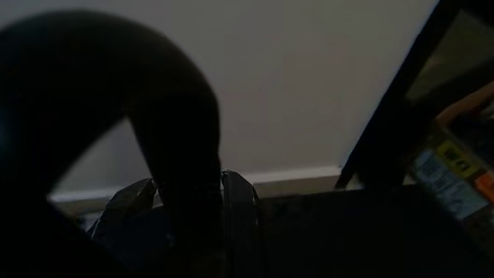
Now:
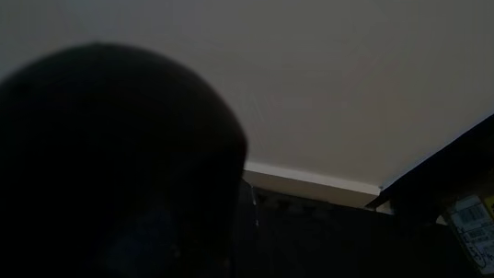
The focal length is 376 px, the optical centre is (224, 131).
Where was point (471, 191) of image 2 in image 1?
[423, 146]
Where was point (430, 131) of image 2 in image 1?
[359, 100]
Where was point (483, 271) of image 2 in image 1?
[458, 216]
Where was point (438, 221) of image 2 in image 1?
[405, 182]
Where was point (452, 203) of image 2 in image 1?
[412, 162]
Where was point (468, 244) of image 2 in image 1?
[438, 195]
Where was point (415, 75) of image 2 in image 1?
[321, 54]
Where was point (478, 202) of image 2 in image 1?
[433, 153]
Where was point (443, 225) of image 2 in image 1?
[412, 184]
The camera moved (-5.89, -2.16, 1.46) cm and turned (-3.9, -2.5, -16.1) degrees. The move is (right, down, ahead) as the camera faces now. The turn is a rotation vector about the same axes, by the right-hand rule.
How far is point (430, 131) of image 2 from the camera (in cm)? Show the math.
In image 1: (359, 100)
Lens distortion: small
Without the rotation = (359, 100) rotated by (3.9, 2.5, 16.1) degrees = (385, 116)
Parallax in x = 385 − 430 = -45 px
Pixels from centre = 385 − 224 = 161 px
Depth = (focal length × move right − pixels from centre × move ahead) ÷ parallax = (376 × (-5.89) − 161 × 1.46) ÷ (-45) = (-2214.64 − 235.06) ÷ (-45) = -2449.7 ÷ (-45) = 54.4 cm
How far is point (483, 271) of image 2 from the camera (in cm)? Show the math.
In image 1: (458, 216)
Lens distortion: small
Without the rotation = (458, 216) rotated by (3.9, 2.5, 16.1) degrees = (447, 256)
Parallax in x = 447 − 483 = -36 px
Pixels from centre = 447 − 224 = 223 px
Depth = (focal length × move right − pixels from centre × move ahead) ÷ parallax = (376 × (-5.89) − 223 × 1.46) ÷ (-36) = (-2214.64 − 325.58) ÷ (-36) = -2540.22 ÷ (-36) = 70.6 cm
